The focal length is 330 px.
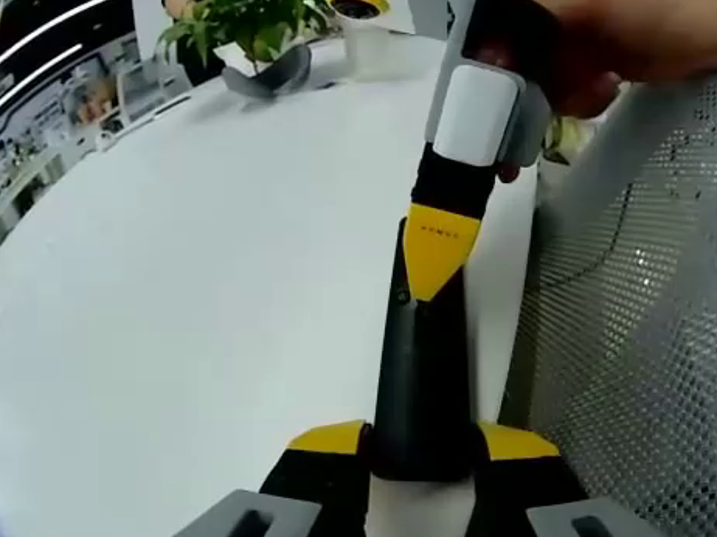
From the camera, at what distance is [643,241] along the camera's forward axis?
4.18 inches

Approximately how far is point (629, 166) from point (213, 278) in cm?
26.5

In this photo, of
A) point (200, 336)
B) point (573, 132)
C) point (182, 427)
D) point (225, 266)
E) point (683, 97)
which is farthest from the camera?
point (573, 132)

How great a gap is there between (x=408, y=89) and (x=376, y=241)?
0.370 meters

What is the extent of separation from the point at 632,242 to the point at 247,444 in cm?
20.4

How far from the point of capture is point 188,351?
174 mm

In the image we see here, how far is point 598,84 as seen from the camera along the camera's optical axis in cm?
8.7

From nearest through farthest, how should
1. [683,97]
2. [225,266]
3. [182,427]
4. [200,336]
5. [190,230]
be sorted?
1. [683,97]
2. [182,427]
3. [200,336]
4. [225,266]
5. [190,230]

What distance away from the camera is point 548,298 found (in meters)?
0.165

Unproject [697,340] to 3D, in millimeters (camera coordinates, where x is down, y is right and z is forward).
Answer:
(27, 114, 65)

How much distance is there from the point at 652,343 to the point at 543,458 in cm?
6.7

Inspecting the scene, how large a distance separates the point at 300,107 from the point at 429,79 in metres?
0.232

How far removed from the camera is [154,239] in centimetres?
26.6

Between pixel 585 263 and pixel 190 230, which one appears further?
pixel 190 230

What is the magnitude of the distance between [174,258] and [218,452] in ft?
0.542

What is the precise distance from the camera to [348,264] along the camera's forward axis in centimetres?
20.3

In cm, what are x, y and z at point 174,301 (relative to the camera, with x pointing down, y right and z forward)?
(2.3, -13.1, 20.5)

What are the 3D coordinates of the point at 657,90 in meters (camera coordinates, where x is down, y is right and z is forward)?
(-0.091, 0.143, 0.094)

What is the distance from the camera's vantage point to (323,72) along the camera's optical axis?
0.653 meters

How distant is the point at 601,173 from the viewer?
144 millimetres

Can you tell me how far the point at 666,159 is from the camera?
0.094m

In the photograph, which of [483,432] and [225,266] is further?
[225,266]

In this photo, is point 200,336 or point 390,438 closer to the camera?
point 390,438
